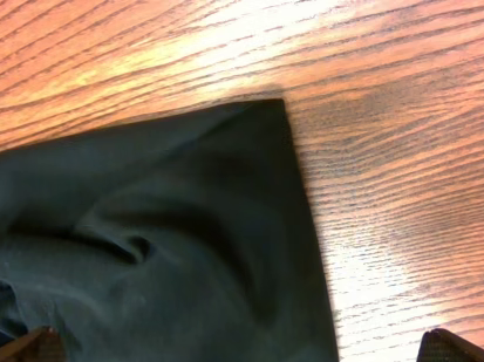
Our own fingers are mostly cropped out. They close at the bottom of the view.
**my fingertips and the black fabric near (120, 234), less than 80 mm apart?
A: No B: Yes**
A: No

